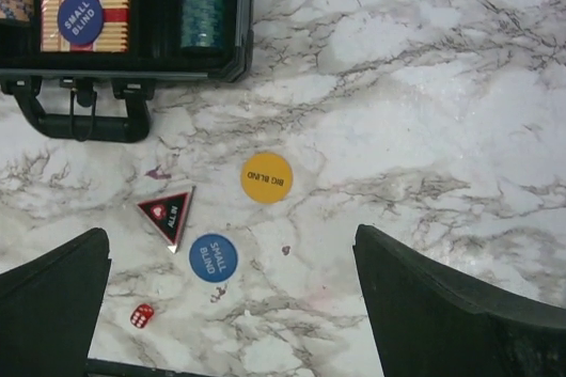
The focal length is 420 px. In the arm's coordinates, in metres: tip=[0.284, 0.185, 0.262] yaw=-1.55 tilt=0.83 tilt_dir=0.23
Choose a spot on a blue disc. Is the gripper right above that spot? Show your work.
Blue disc: pixel (213, 256)
Where the gripper would land: (305, 185)
Offset right in the image ≈ -0.092 m
Offset up in the image ≈ -0.070 m
Image right, in the arm's axes = (cos(yaw), sin(yaw)) = (cos(-1.55), sin(-1.55)) = (0.021, -1.000)
Image up, in the arm's axes = (-sin(yaw), cos(yaw)) = (1.000, 0.021)
Move = offset right × image right + offset up × image up = -0.092 × (0.021, -1.000) + (-0.070) × (1.000, 0.021) = (-0.072, 0.091) m
Target = tip + move = (0.284, 0.185) + (-0.072, 0.091) = (0.212, 0.276) m
Length of the move = √((-0.072)² + 0.091²) = 0.116 m
Lined up (within 0.02 m)? 0.116 ≥ 0.02, so no
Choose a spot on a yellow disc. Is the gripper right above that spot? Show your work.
Yellow disc: pixel (266, 177)
Where the gripper would land: (305, 185)
Offset right in the image ≈ -0.036 m
Offset up in the image ≈ 0.008 m
Image right, in the arm's axes = (cos(yaw), sin(yaw)) = (cos(-1.55), sin(-1.55)) = (0.021, -1.000)
Image up, in the arm's axes = (-sin(yaw), cos(yaw)) = (1.000, 0.021)
Move = offset right × image right + offset up × image up = -0.036 × (0.021, -1.000) + 0.008 × (1.000, 0.021) = (0.007, 0.036) m
Target = tip + move = (0.284, 0.185) + (0.007, 0.036) = (0.291, 0.221) m
Length of the move = √(0.007² + 0.036²) = 0.037 m
Lined up (within 0.02 m)? 0.037 ≥ 0.02, so no
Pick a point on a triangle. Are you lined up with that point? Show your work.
Triangle: pixel (167, 214)
Where the gripper would land: (305, 185)
Offset right in the image ≈ -0.136 m
Offset up in the image ≈ -0.027 m
Image right, in the arm's axes = (cos(yaw), sin(yaw)) = (cos(-1.55), sin(-1.55)) = (0.021, -1.000)
Image up, in the arm's axes = (-sin(yaw), cos(yaw)) = (1.000, 0.021)
Move = offset right × image right + offset up × image up = -0.136 × (0.021, -1.000) + (-0.027) × (1.000, 0.021) = (-0.030, 0.135) m
Target = tip + move = (0.284, 0.185) + (-0.030, 0.135) = (0.254, 0.320) m
Length of the move = √((-0.030)² + 0.135²) = 0.138 m
Lined up (within 0.02 m)? 0.138 ≥ 0.02, so no
